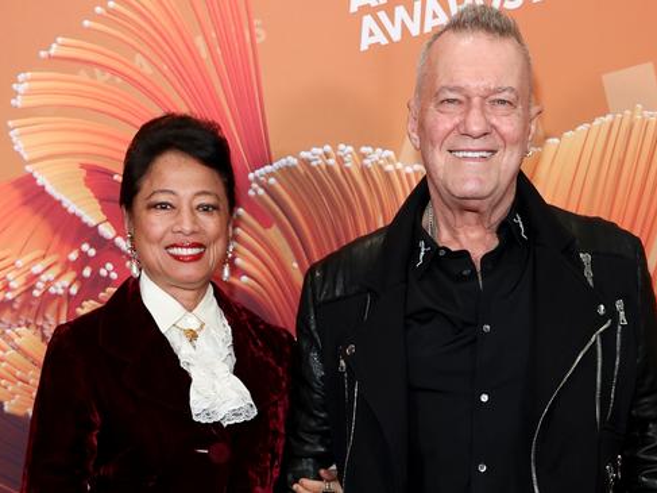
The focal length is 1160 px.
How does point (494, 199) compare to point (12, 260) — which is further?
point (12, 260)

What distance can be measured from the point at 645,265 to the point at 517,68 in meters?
0.48

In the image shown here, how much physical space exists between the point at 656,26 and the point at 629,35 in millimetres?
70

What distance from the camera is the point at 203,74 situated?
10.7 ft

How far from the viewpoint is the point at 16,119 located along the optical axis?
3316mm

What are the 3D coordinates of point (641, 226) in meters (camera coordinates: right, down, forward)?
(0.81, -0.05, 2.98)

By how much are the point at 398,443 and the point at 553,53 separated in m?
1.28

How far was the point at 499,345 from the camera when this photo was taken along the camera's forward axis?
2.25 m

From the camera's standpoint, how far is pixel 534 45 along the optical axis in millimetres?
3045

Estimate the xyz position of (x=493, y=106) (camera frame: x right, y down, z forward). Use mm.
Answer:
(332, -283, 2333)

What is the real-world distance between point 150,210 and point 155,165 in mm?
103

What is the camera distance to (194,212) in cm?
263

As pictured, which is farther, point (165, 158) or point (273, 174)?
point (273, 174)

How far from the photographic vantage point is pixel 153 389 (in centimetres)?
252

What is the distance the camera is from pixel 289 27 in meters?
3.22

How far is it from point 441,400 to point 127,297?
2.64 ft

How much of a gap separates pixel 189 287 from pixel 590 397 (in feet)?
3.08

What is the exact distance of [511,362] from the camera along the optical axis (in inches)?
88.2

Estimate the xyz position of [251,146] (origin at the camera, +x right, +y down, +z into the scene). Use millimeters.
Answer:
(-216, -281, 3262)

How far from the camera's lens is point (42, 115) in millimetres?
3308

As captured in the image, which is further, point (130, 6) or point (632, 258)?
point (130, 6)
